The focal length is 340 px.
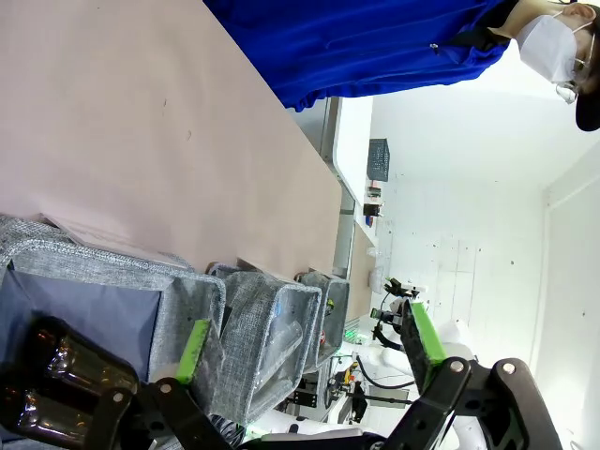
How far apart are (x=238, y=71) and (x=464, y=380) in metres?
0.53

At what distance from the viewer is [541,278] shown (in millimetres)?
2818

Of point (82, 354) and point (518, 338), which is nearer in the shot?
point (82, 354)

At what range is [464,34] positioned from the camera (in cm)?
44.8

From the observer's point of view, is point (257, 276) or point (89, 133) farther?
point (257, 276)

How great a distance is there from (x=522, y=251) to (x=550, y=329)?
848 millimetres

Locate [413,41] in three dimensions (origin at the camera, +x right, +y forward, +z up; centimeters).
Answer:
(19.2, 49.0, 31.7)

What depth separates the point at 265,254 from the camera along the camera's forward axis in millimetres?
657

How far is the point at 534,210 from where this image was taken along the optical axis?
9.526 ft

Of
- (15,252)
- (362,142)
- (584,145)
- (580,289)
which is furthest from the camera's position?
(580,289)

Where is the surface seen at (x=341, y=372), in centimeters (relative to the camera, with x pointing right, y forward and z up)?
(26.3, 201.3, -90.1)

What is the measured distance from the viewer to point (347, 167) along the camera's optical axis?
50.42 inches

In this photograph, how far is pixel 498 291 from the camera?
2999mm

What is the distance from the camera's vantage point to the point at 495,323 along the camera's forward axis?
297.4cm

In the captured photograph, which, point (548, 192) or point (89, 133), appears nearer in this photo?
point (89, 133)

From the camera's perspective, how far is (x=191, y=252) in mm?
441

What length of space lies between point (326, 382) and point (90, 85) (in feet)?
6.45

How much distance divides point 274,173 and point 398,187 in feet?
10.08

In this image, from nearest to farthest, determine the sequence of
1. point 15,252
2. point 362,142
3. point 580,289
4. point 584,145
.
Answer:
point 15,252 < point 362,142 < point 584,145 < point 580,289

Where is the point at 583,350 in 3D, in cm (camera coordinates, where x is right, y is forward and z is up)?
(215.9, 181.4, -91.5)

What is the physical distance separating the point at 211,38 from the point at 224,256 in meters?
0.33

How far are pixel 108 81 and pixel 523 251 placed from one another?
3.63 meters

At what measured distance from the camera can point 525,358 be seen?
2.80 m
